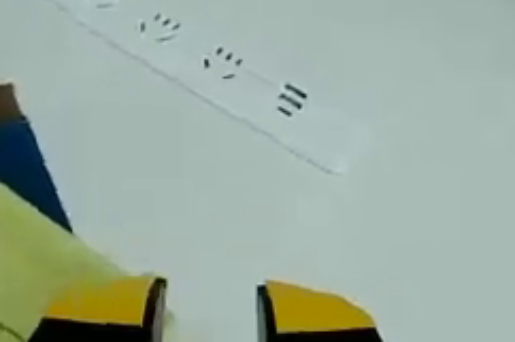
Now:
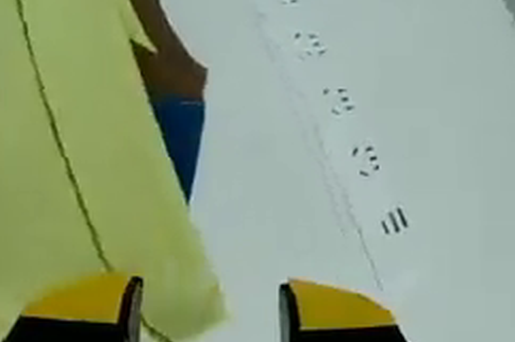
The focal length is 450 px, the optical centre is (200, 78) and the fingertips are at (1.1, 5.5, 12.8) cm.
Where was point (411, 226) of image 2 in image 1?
[311, 94]
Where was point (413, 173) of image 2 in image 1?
[281, 45]
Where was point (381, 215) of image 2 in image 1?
[273, 103]
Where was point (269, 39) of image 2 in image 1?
[59, 9]
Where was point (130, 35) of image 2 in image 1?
out of view
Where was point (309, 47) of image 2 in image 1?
out of view
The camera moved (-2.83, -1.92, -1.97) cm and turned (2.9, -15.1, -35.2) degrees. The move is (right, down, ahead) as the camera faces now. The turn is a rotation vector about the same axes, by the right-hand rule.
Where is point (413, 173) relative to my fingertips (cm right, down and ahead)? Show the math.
In image 1: (281, 45)
Lens distortion: too large to triangulate
Depth by eye ≈ 27.4 cm
Right of the camera ≈ 14.3 cm
Down from the camera ≈ 6.4 cm
From the fingertips = (right, down, depth) - fingertips = (14.3, 6.4, 27.4) - (1.1, 5.5, 12.8) = (13.2, 0.9, 14.6) cm
Between the fingers? no
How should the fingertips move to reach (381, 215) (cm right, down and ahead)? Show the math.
In image 1: (273, 103)
Lens distortion: too large to triangulate
Depth by eye ≈ 24.0 cm
Right of the camera ≈ 10.6 cm
Down from the camera ≈ 8.1 cm
From the fingertips = (right, down, depth) - fingertips = (10.6, 8.1, 24.0) - (1.1, 5.5, 12.8) = (9.5, 2.6, 11.2) cm
Between the fingers? no
